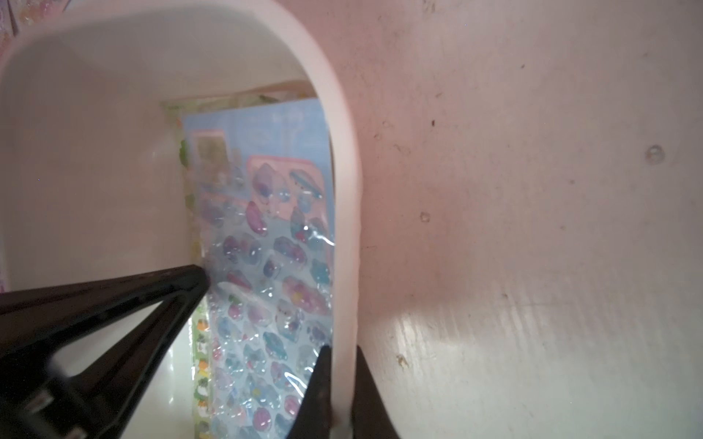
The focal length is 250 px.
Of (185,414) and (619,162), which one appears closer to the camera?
(619,162)

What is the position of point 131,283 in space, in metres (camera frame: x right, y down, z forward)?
(-0.100, 0.029, 0.117)

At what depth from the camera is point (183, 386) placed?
0.550ft

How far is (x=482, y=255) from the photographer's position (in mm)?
110

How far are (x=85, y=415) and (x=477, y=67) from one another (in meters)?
0.213

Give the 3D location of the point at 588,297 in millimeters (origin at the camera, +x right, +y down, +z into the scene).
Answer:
(99, 29, 98)

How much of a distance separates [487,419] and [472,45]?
0.158 meters

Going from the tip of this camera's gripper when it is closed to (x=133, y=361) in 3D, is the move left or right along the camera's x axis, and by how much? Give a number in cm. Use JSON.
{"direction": "left", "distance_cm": 10.0}

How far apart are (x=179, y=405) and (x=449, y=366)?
179 millimetres

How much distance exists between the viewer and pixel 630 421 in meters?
0.097

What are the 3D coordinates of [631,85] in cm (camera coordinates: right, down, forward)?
(10.3, -4.4, 8.7)

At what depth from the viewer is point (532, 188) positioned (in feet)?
0.329

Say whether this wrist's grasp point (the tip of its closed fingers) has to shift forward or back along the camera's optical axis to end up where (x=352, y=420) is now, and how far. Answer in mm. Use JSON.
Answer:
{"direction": "back", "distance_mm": 28}

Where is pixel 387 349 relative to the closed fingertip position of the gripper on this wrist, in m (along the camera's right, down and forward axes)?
(0.024, 0.014, 0.036)

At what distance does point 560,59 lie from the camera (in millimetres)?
93

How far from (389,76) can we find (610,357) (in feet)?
0.467

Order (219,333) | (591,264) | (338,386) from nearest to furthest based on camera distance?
1. (338,386)
2. (591,264)
3. (219,333)

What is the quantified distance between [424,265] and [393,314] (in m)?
0.030

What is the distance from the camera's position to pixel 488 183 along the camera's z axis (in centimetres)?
10.6

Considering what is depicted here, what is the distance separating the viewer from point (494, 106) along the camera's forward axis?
0.102m

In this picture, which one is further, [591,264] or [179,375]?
[179,375]

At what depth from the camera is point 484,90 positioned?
0.103m

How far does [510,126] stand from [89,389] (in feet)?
0.690

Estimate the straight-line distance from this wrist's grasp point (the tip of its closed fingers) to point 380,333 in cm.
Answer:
4.2

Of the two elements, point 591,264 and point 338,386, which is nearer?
point 338,386

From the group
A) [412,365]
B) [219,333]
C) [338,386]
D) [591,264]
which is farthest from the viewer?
[219,333]

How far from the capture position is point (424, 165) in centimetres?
11.4
